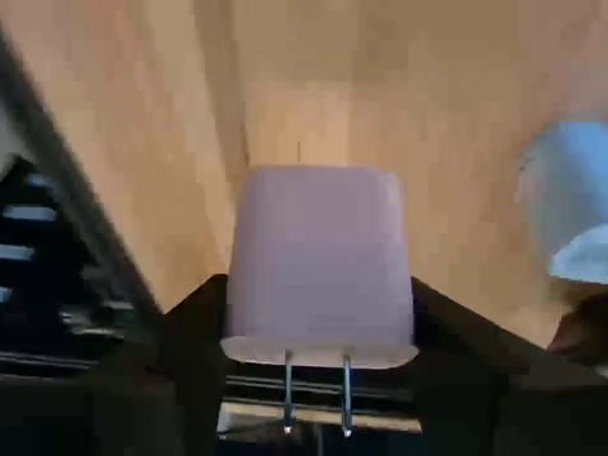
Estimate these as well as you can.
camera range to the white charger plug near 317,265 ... 8.6 cm
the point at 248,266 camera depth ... 8.5 cm
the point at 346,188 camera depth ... 9.5 cm
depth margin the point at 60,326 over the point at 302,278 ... 24.6 cm
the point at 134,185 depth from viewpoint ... 17.9 cm
